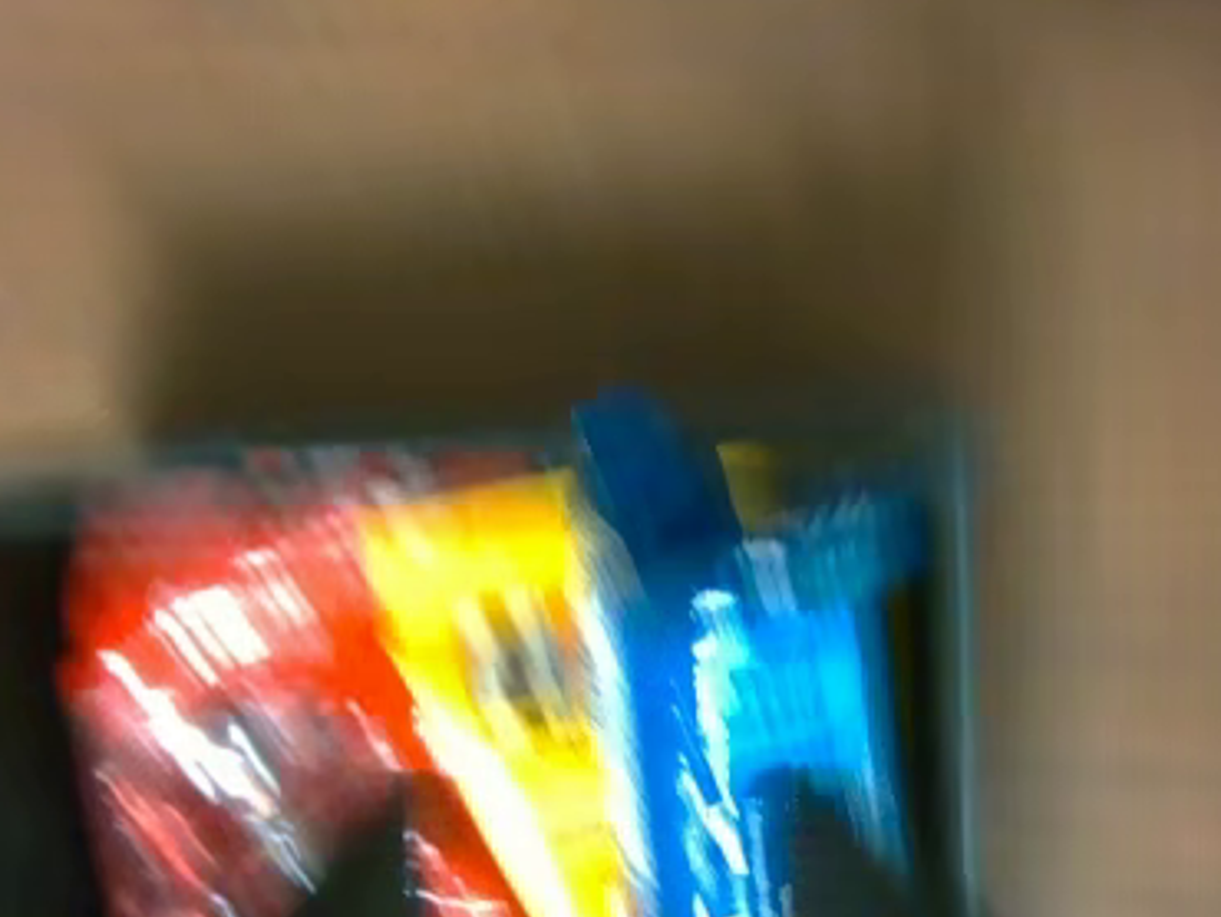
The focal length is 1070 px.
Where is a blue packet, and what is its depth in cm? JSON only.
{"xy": [740, 667], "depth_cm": 17.6}
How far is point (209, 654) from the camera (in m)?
0.23
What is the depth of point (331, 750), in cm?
22.5
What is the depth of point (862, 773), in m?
0.18
